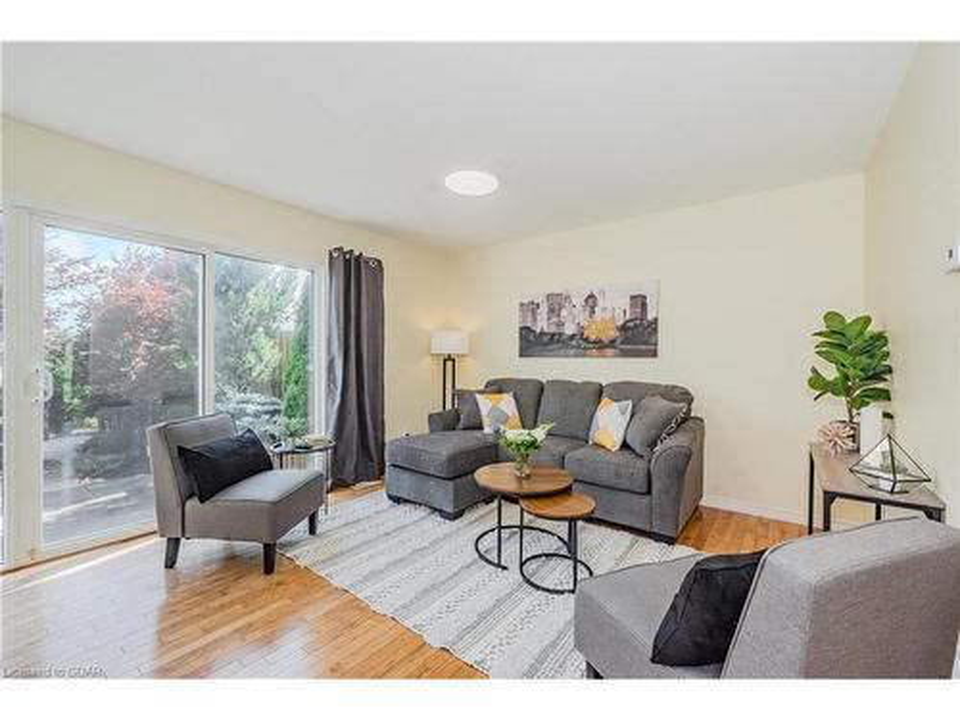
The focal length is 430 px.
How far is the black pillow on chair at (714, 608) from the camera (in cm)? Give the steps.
Edge pixels: (763, 549), (652, 662)
Actual size ~ 36.6 cm
Size in the image = sqrt((763 - 652)**2 + (662 - 549)**2) = 158 px
Distance = focal length * actual size / size in the image = 430 * 36.6 / 158 = 99.6 cm
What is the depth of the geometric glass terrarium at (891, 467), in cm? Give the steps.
Edge pixels: (884, 436), (930, 483)
Actual size ~ 25.9 cm
Size in the image = sqrt((930 - 884)**2 + (483 - 436)**2) = 66 px
Distance = focal length * actual size / size in the image = 430 * 25.9 / 66 = 168.7 cm
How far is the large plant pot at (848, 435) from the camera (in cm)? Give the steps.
Edge pixels: (846, 419), (846, 452)
Actual size ~ 17.4 cm
Size in the image = 452 - 419 = 33 px
Distance = focal length * actual size / size in the image = 430 * 17.4 / 33 = 226.7 cm
